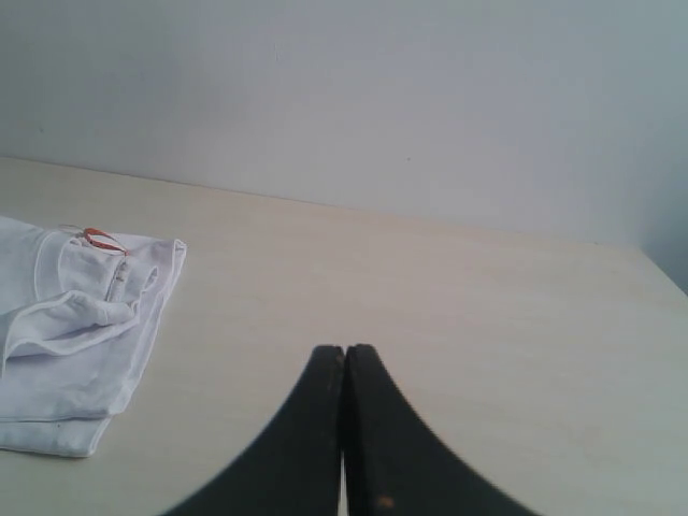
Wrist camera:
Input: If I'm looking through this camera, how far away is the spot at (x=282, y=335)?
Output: Maybe 0.449 metres.
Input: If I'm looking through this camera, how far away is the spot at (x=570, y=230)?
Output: Maybe 0.696 metres.
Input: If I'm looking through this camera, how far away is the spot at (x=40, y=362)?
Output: Maybe 0.378 metres.
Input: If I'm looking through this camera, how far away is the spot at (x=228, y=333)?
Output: Maybe 0.440 metres.
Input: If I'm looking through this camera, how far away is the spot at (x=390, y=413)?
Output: Maybe 0.087 metres.
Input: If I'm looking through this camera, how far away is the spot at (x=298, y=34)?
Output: Maybe 0.575 metres.
